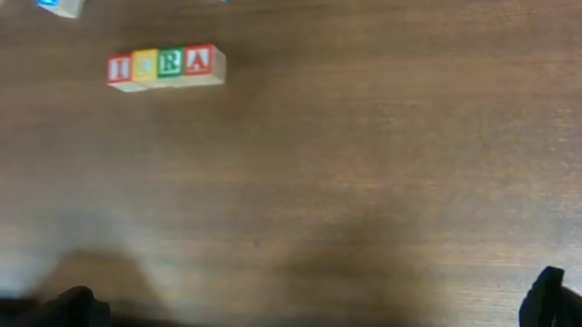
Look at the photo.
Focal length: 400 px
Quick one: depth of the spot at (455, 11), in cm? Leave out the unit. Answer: 35.7
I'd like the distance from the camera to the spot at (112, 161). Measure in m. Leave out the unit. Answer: 0.442
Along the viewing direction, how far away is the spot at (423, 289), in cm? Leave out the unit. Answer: 33.8
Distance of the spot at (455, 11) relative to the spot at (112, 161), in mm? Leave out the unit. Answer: 377
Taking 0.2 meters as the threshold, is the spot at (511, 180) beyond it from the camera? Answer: Yes.
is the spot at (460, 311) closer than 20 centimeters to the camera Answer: No.
